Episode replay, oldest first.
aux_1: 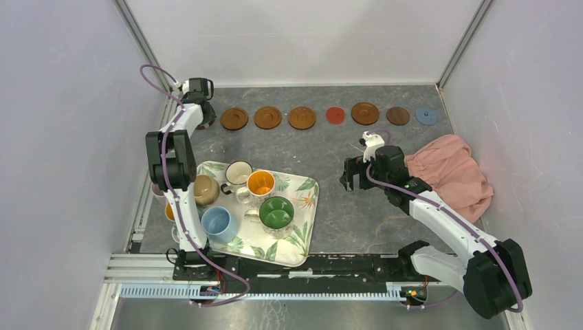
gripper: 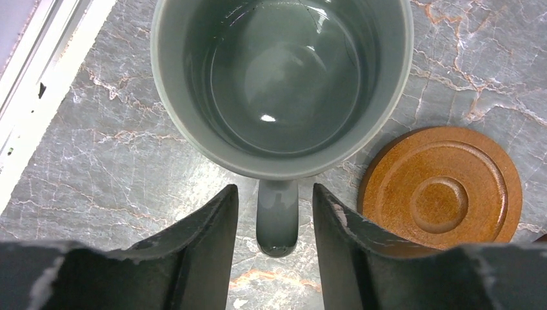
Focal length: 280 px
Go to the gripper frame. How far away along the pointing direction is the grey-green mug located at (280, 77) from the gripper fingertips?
6.0 cm
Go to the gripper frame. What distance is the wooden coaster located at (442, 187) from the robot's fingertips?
12.2 cm
